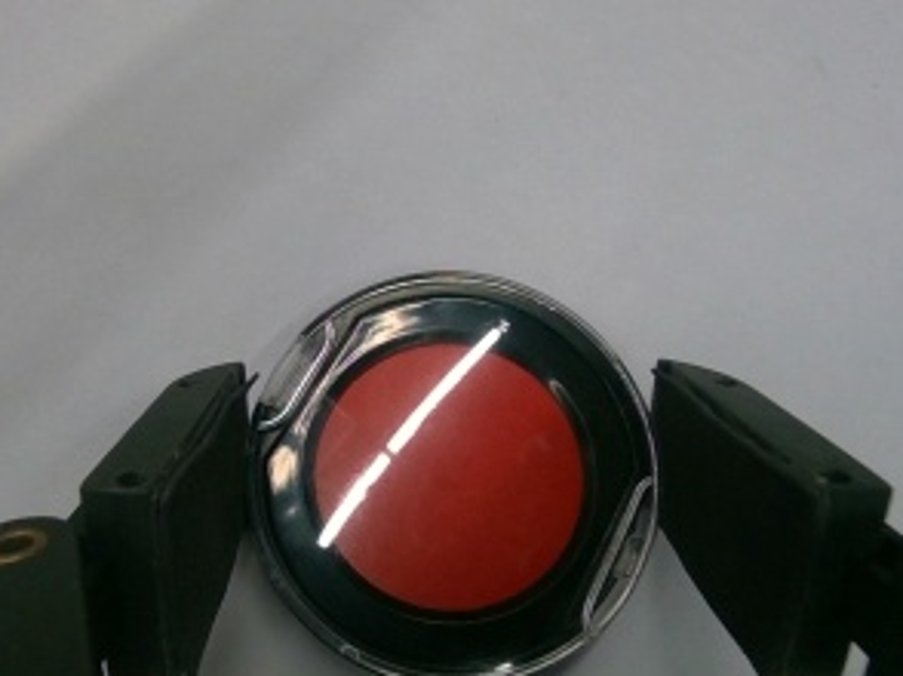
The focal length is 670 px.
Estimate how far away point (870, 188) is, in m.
0.13
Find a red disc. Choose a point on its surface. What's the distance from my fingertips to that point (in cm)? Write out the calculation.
Where the fingertips would meet: pixel (438, 413), depth ≈ 11.4 cm
Red disc: pixel (453, 474), depth ≈ 8.7 cm
Forward = object depth − fingertip depth = 8.7 − 11.4 = -2.7 cm
Right of the fingertips ≈ 0.0 cm
Down from the fingertips ≈ 0.6 cm
Total distance = √(forward² + right² + down²) = √((-2.7)² + 0.0² + 0.6²) = 2.8 cm
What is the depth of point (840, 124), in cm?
13.2
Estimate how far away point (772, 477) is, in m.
0.07
